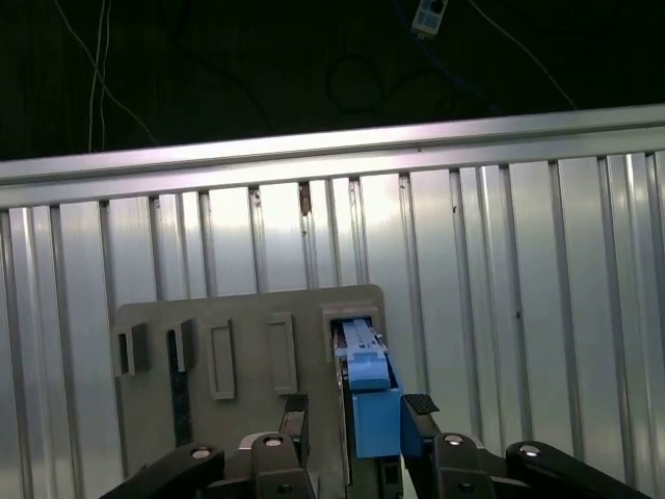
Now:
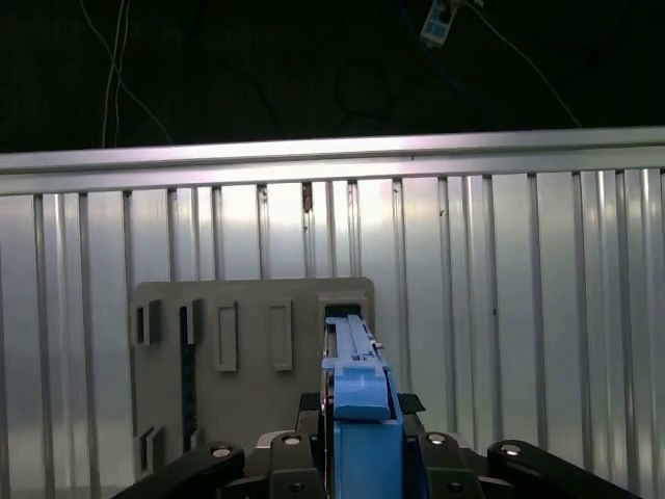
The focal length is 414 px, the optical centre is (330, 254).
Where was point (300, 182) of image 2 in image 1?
[296, 182]
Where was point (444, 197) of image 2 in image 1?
[456, 190]
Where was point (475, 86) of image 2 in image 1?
[470, 76]
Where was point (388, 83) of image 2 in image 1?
[380, 77]
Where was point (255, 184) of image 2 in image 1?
[246, 186]
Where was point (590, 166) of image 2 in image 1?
[617, 150]
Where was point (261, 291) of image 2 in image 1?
[258, 307]
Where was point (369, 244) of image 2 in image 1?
[376, 248]
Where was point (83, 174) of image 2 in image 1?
[54, 184]
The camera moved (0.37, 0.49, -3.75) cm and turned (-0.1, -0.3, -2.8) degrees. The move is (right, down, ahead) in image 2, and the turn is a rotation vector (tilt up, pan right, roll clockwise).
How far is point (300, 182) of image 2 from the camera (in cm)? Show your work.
In image 1: (296, 182)
Lens distortion: small
Without the rotation = (296, 182) rotated by (0.1, 0.3, 2.8) degrees = (302, 180)
Shift in x = 302 - 300 = 2 px, too small to triangulate
Depth by eye ≈ 36.3 cm
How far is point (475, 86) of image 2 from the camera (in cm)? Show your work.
In image 1: (470, 76)
Lens distortion: small
Without the rotation = (470, 76) rotated by (0.1, 0.3, 2.8) degrees = (481, 82)
Shift in x = 481 - 475 = 6 px, too small to triangulate
Depth by eye ≈ 118.0 cm
